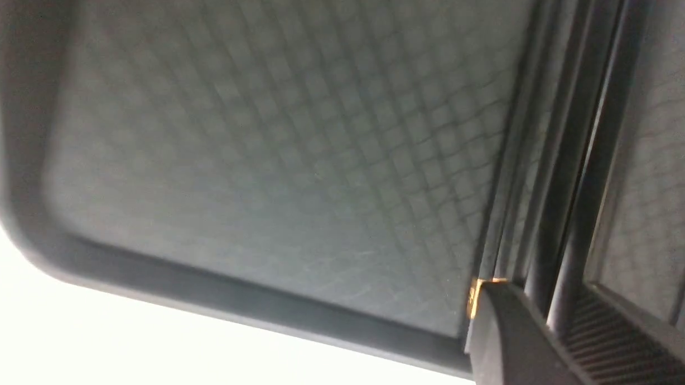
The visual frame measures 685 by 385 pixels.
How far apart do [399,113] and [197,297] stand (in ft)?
0.38

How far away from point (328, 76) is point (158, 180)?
0.08m

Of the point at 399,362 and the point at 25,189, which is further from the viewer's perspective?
the point at 399,362

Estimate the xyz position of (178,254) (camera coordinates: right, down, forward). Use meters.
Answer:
(-0.068, 0.026, 0.209)

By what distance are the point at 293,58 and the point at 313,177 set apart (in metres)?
0.05

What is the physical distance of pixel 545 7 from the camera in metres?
0.21

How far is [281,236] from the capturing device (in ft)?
0.70

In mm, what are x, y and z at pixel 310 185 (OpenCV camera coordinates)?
(-13, -3, 211)

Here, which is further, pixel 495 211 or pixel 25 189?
pixel 495 211

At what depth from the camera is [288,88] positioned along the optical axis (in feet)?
0.65

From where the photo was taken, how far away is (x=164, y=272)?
0.21 m

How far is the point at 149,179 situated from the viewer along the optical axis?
0.20 m

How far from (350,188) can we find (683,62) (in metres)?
0.14

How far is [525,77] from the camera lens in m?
0.21

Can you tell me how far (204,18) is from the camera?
18.4 centimetres

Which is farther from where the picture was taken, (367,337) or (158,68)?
(367,337)

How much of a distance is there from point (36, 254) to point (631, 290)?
25.6cm

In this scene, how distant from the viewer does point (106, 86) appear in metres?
0.18

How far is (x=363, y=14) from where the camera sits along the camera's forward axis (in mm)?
192

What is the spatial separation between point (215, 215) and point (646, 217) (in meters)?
0.19

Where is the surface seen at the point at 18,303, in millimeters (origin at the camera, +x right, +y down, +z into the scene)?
(-133, 46, 208)
